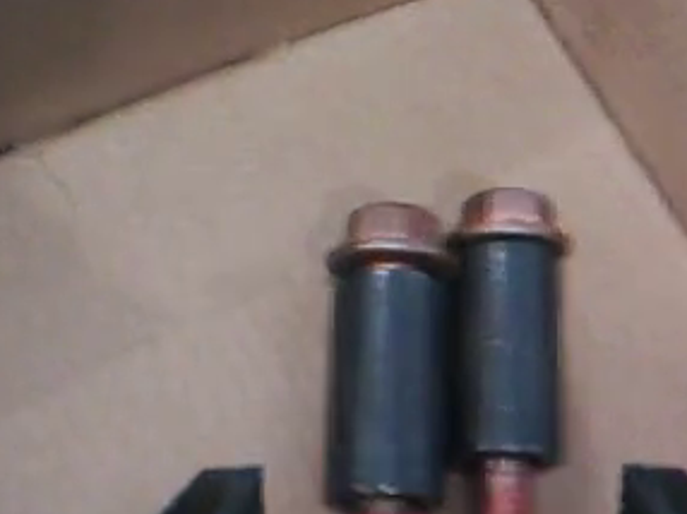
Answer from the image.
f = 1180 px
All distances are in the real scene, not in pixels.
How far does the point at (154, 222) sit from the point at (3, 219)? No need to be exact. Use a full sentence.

The distance separating the point at (3, 219) and the point at (154, 222) is roughly 2 cm.

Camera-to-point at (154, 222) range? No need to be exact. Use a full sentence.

In this image, the depth of the point at (154, 222) is roughly 18 cm.

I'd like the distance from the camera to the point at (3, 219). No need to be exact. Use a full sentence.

The point at (3, 219) lies at roughly 17 cm from the camera.

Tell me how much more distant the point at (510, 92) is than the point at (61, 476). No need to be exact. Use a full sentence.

Taking the point at (61, 476) as the reference, the point at (510, 92) is farther away by 4 cm.

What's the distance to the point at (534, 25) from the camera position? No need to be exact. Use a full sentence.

From the look of it, the point at (534, 25) is 21 cm from the camera.

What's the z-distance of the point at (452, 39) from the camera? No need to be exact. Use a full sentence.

The point at (452, 39) sits 20 cm from the camera.

